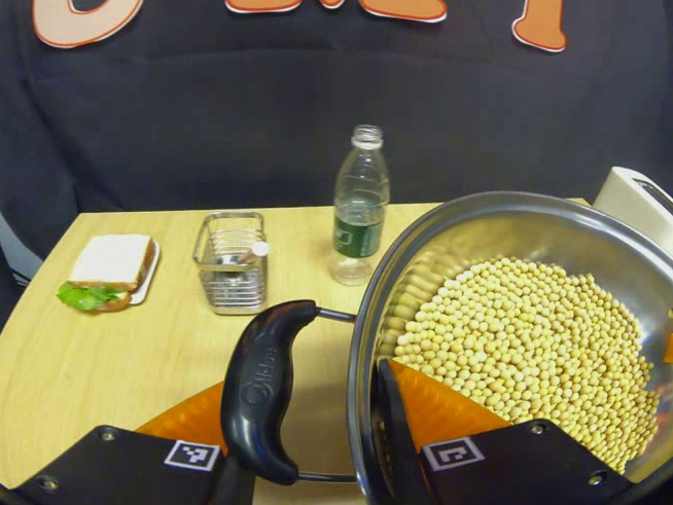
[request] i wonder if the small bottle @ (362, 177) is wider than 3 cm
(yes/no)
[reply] Yes.
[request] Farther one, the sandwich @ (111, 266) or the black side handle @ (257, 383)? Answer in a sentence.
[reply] Between the sandwich @ (111, 266) and the black side handle @ (257, 383), the more distant from the lens is the sandwich.
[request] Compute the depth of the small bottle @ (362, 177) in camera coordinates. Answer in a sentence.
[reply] The image puts the small bottle @ (362, 177) at a depth of 32.5 cm.
